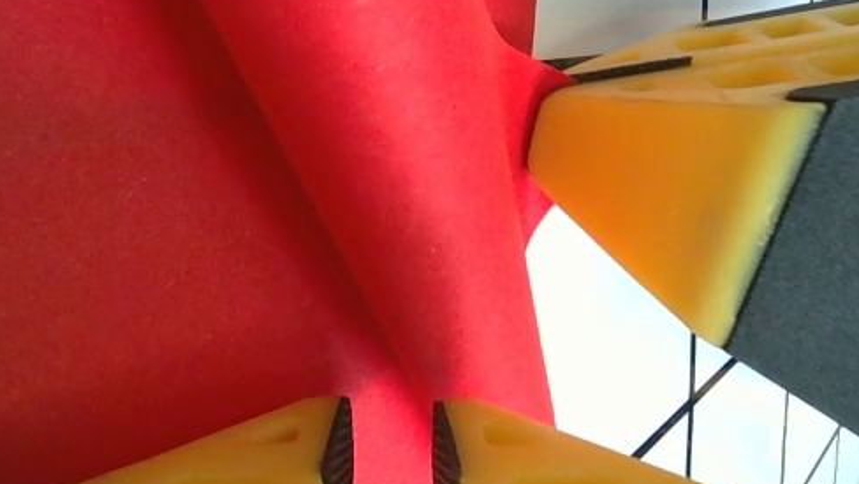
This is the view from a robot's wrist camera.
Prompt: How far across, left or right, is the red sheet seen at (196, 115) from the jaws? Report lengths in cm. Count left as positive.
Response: +2.2

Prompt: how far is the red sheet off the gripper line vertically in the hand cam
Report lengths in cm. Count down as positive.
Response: -4.3

